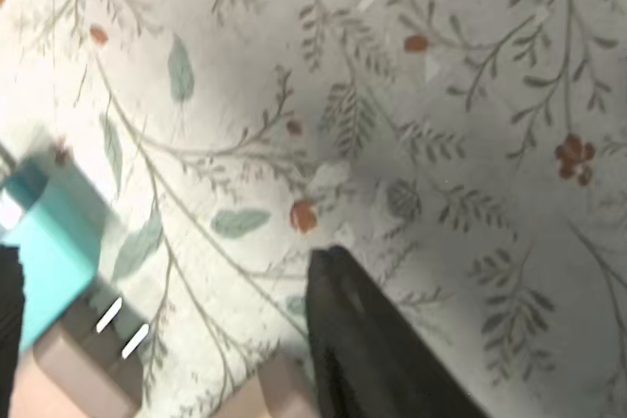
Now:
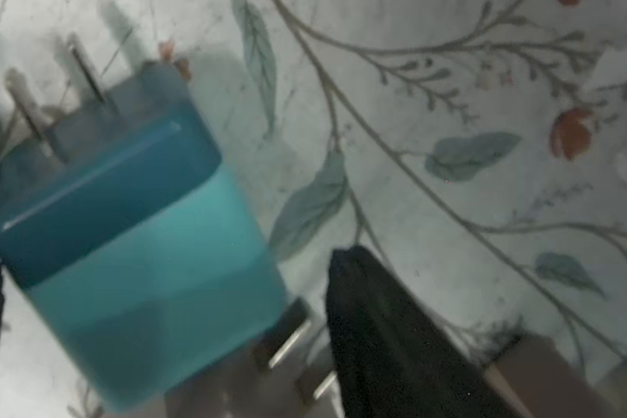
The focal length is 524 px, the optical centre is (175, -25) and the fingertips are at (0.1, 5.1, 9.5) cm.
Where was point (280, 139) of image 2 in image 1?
[123, 199]
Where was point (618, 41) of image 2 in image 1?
[329, 159]
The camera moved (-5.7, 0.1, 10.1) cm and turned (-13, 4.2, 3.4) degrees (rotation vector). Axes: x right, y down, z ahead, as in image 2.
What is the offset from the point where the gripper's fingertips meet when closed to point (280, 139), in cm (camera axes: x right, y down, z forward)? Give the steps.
Match in image 1: (123, 199)
Lens distortion: small
Without the rotation = (123, 199) rotated by (13, -4.2, -3.4) degrees = (98, 74)
Disparity in x = 98 - 280 = -182 px
Pixels from centre = 98 - 175 = -77 px
Depth = (focal length * move right - pixels from centre * move ahead) / disparity = (524 * (-5.7) - (-77) * 10.1) / (-182) = (-2986.8 - (-777.7)) / (-182) = -2209.1 / (-182) = 12.1 cm
Right of the camera ≈ 2.4 cm
Down from the camera ≈ 3.5 cm
From the fingertips = (right, down, depth) - fingertips = (2.4, 3.5, 12.1) - (0.1, 5.1, 9.5) = (2.3, -1.6, 2.6) cm
Between the fingers? no
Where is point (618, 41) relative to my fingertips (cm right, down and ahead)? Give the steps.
Match in image 1: (329, 159)
Lens distortion: small
Without the rotation = (329, 159) rotated by (13, -4.2, -3.4) degrees = (288, 24)
Disparity in x = 288 - 618 = -330 px
Pixels from centre = 288 - 175 = 113 px
Depth = (focal length * move right - pixels from centre * move ahead) / disparity = (524 * (-5.7) - 113 * 10.1) / (-330) = (-2986.8 - 1141.3) / (-330) = -4128.1 / (-330) = 12.5 cm
Right of the camera = (x - centre x) * depth / focal length = (618 - 175) * 12.5 / 524 = 10.6 cm
Down from the camera = (y - centre y) * depth / focal length = (41 - (-25)) * 12.5 / 524 = 1.6 cm
From the fingertips = (right, down, depth) - fingertips = (10.6, 1.6, 12.5) - (0.1, 5.1, 9.5) = (10.5, -3.5, 3.0) cm
Between the fingers? no
